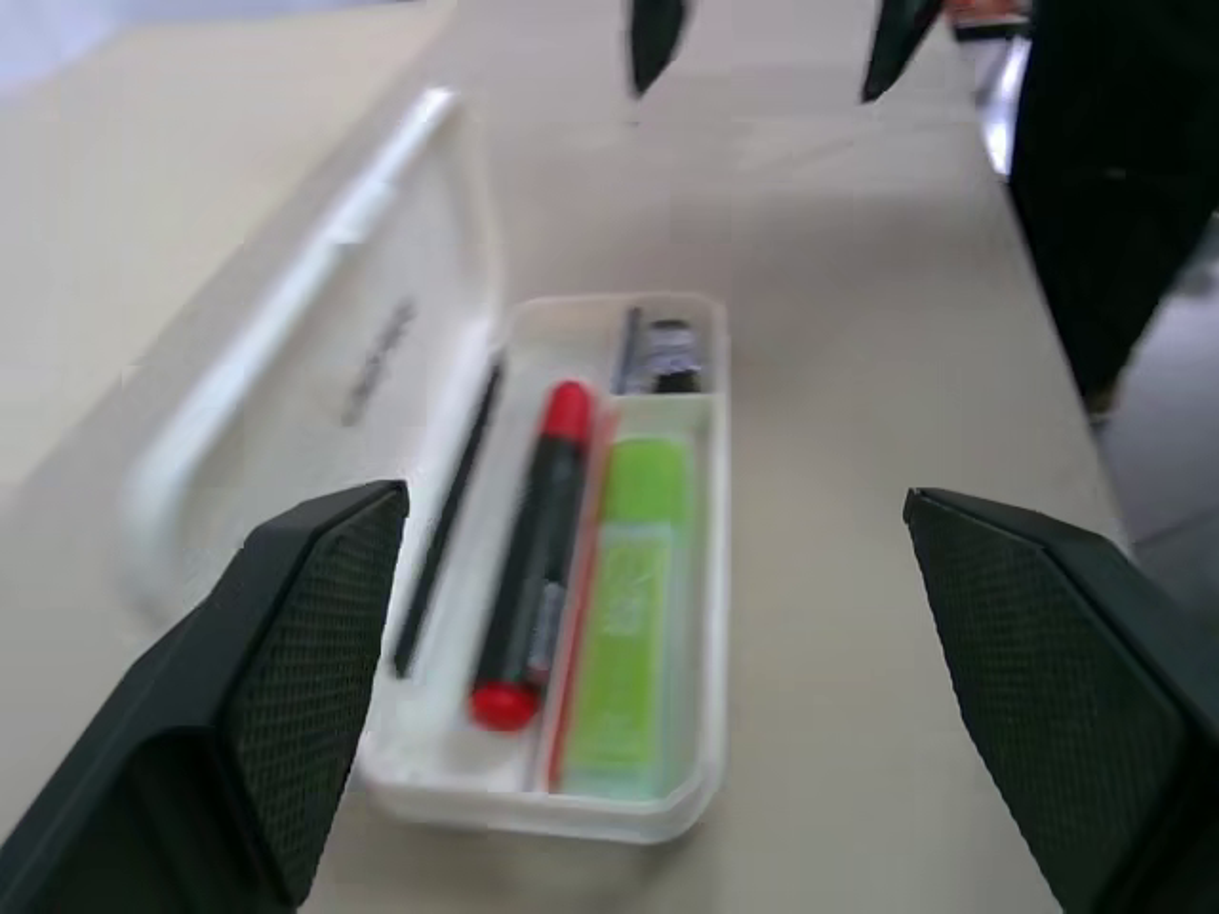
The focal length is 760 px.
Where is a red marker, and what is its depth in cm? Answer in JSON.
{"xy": [522, 629], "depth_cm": 19.5}
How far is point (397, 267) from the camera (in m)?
0.213
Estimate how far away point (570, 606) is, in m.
0.207
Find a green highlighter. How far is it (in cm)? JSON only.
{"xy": [616, 753], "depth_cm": 17.6}
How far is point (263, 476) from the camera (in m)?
0.154
